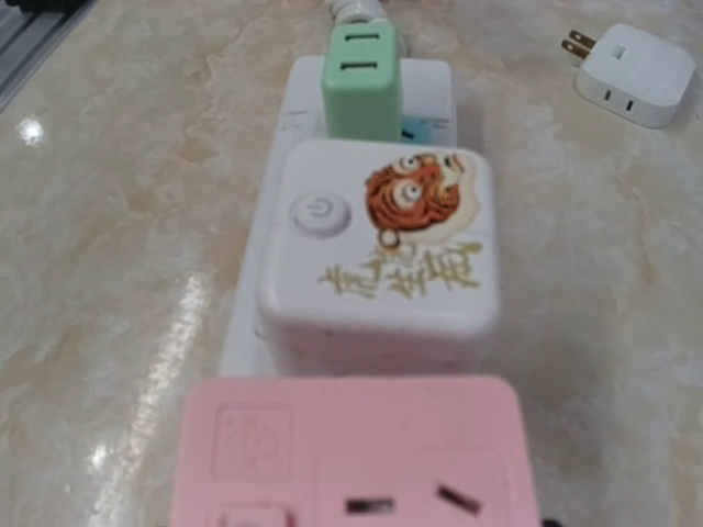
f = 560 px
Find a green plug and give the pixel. (x=363, y=92)
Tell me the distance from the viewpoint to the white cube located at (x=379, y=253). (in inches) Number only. 5.0
